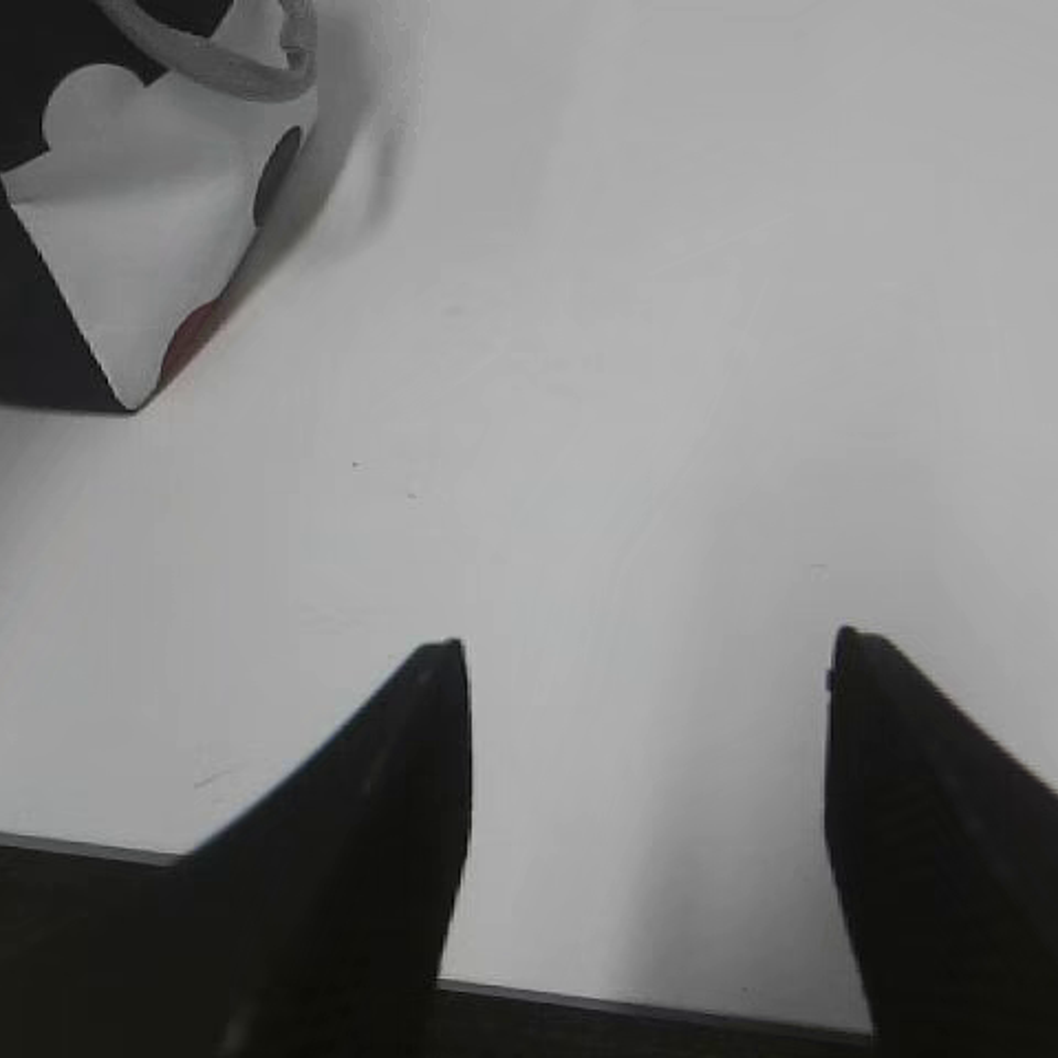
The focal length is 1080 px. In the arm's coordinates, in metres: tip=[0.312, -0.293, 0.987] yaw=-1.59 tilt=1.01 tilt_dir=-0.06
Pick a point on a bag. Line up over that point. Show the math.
Bag: at (120, 153)
Going straight down, the gripper lands at: (581, 1014)
Gap right in the picture ≈ -0.176 m
Gap up in the picture ≈ 0.277 m
Picture right, in the arm's axes = (cos(yaw), sin(yaw)) = (cos(-1.59), sin(-1.59)) = (-0.019, -1.000)
Picture up, in the arm's axes = (-sin(yaw), cos(yaw)) = (1.000, -0.019)
Move = gap right · picture right + gap up · picture up = -0.176 · (-0.019, -1.000) + 0.277 · (1.000, -0.019) = (0.280, 0.171) m
New position = tip + move = (0.312, -0.293) + (0.280, 0.171) = (0.592, -0.122) m
Distance to move = √(0.280² + 0.171²) = 0.328 m
Lined up already (within 0.02 m)? 0.328 ≥ 0.02, so no
